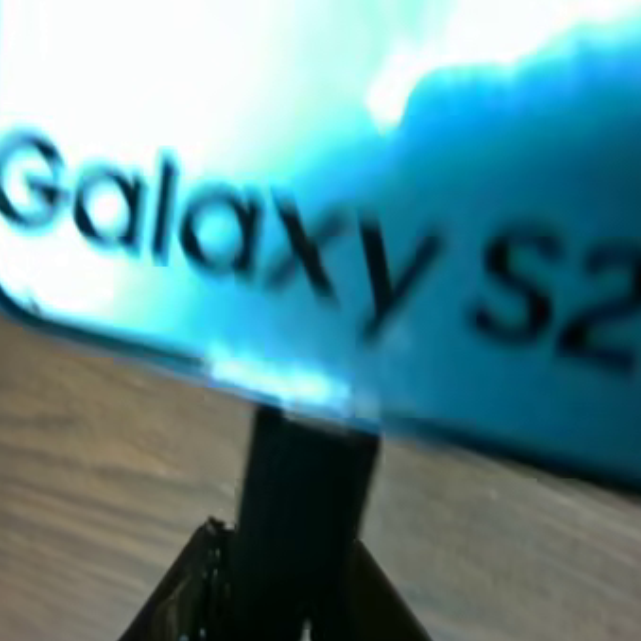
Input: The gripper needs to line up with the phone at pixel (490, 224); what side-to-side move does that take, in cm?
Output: Right 1.6 cm.
